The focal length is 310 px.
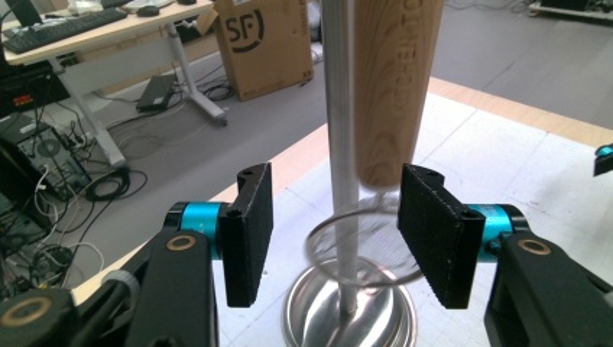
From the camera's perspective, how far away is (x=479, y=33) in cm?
248.4

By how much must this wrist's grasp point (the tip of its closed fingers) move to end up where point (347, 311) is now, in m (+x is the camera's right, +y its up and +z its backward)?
(0.034, -0.140, -0.221)

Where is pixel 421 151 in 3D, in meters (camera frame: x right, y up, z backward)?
(0.198, 0.039, -0.543)

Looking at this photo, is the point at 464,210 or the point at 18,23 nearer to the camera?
the point at 464,210

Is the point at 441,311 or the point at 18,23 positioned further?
the point at 18,23

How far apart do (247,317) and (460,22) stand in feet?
10.093

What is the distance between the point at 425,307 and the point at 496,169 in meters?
0.272

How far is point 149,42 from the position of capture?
161.9 centimetres

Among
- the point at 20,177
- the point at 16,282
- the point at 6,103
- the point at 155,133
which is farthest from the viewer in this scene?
the point at 6,103

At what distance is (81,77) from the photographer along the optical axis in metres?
1.533

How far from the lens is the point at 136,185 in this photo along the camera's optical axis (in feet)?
4.805

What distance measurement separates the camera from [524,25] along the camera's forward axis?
99.83 inches

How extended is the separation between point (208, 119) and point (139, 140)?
392 mm

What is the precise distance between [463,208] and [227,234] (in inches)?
2.27

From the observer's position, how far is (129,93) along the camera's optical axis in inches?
84.22

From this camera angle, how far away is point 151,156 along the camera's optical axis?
161.7 cm

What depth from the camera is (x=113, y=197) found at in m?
1.423

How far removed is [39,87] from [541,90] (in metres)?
3.082

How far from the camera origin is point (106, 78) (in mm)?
1600

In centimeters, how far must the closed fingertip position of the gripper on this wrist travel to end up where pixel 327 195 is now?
37.3

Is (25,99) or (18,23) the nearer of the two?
(18,23)

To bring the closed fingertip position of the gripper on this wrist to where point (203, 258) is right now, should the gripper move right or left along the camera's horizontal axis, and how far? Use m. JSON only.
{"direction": "left", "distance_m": 0.030}

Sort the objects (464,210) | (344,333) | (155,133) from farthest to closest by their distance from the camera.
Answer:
1. (155,133)
2. (344,333)
3. (464,210)

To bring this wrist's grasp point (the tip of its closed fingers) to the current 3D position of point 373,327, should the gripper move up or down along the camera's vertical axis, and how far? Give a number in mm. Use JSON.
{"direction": "down", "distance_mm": 156}

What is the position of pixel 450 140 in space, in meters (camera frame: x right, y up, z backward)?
(0.255, 0.058, -0.556)

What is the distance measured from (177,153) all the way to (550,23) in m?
2.993

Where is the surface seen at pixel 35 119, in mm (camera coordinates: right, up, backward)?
(-1154, 232, -1323)
